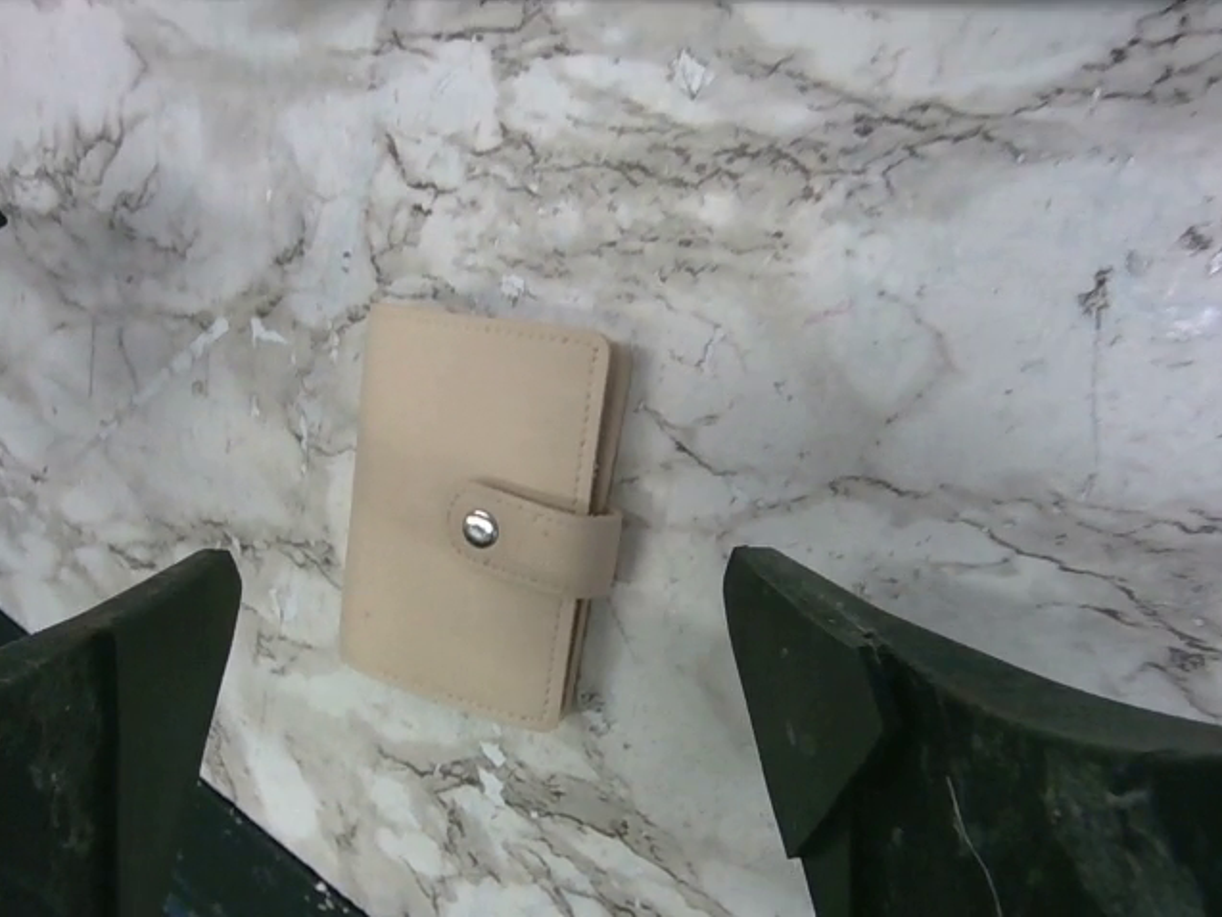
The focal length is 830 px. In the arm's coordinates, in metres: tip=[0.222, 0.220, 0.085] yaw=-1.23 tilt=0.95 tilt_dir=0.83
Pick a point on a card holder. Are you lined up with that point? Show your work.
Card holder: pixel (493, 394)
Spot straight below the gripper: (648, 514)
Gap right in the image ≈ -0.036 m
Gap up in the image ≈ 0.031 m
Image right, in the arm's axes = (cos(yaw), sin(yaw)) = (cos(-1.23), sin(-1.23)) = (0.334, -0.942)
Image up, in the arm's axes = (-sin(yaw), cos(yaw)) = (0.942, 0.334)
Move = gap right × image right + gap up × image up = -0.036 × (0.334, -0.942) + 0.031 × (0.942, 0.334) = (0.017, 0.044) m
Target = tip + move = (0.222, 0.220) + (0.017, 0.044) = (0.239, 0.264) m
Distance to move = √(0.017² + 0.044²) = 0.047 m
Lined up (within 0.02 m)? 0.047 ≥ 0.02, so no
